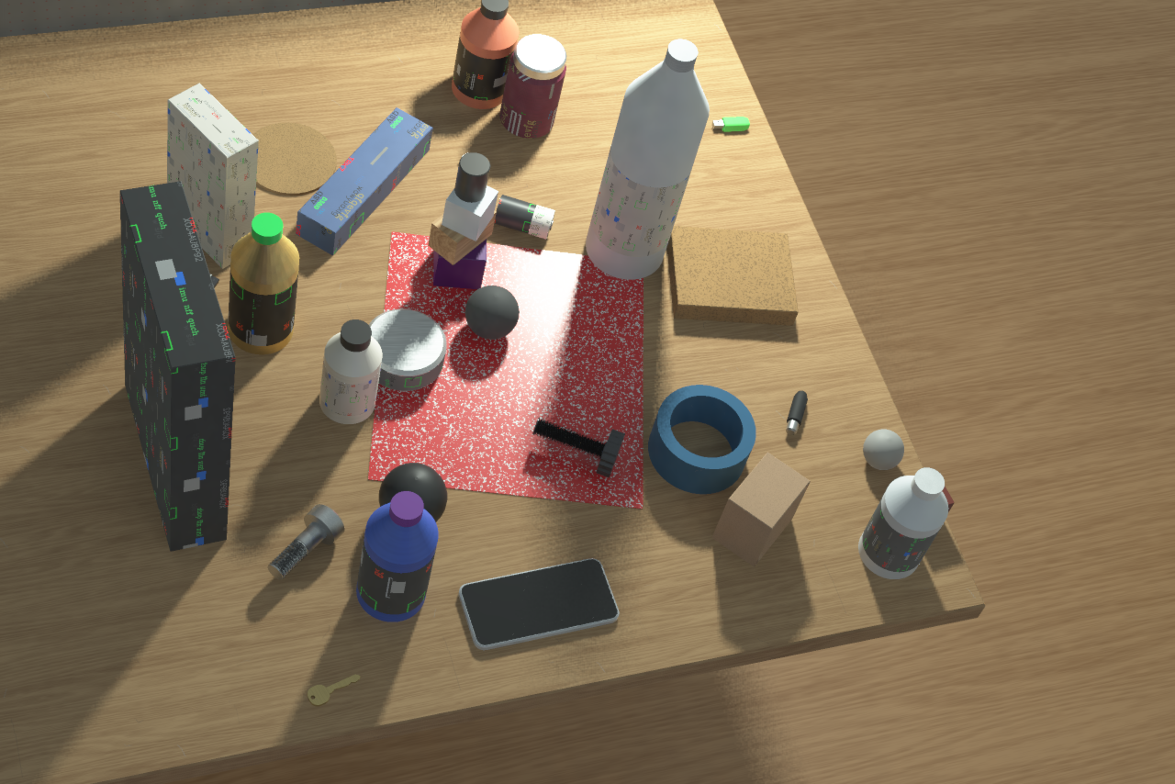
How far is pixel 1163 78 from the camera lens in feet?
12.600

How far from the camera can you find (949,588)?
205.1 cm

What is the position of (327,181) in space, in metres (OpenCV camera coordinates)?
(-0.279, -0.226, 2.166)

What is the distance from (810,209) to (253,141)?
1660 millimetres

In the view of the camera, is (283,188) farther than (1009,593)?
No

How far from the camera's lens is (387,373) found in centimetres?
204.8

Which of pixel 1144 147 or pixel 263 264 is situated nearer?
pixel 263 264

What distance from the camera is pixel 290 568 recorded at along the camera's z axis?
191.4 centimetres

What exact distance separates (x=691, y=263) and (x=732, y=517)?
340 millimetres

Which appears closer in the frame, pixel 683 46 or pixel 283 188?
pixel 683 46

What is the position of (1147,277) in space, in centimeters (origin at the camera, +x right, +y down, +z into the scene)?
(98.1, -20.0, 353.9)

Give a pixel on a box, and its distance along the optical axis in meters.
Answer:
[732, 275], 2.204 meters

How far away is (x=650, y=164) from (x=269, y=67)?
50.8 centimetres

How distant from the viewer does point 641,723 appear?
287.7cm

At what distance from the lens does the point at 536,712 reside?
9.380 feet

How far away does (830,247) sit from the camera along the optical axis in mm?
3453

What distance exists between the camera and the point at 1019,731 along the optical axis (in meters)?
2.975

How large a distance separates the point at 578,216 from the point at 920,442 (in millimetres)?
1170
